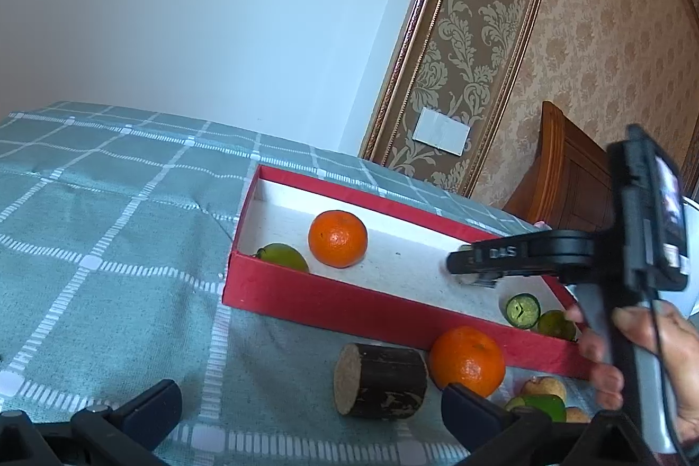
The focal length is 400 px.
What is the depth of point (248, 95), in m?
0.804
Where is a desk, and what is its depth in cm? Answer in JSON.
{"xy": [59, 250], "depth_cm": 21.0}
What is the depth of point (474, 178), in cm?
105.0
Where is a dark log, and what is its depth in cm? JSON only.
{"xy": [380, 381], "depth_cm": 16.3}
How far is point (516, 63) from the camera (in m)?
0.873
